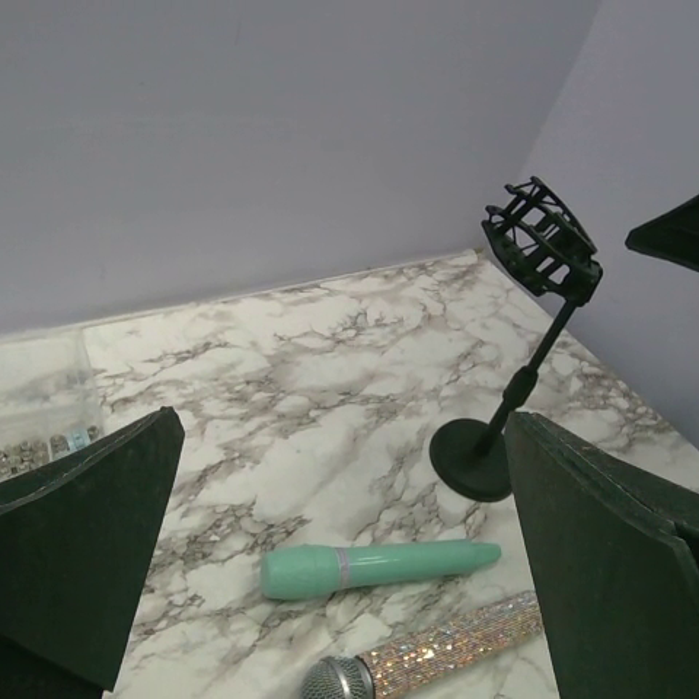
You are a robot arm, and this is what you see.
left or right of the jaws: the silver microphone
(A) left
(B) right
(B)
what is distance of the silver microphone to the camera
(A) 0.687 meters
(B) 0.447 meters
(B)
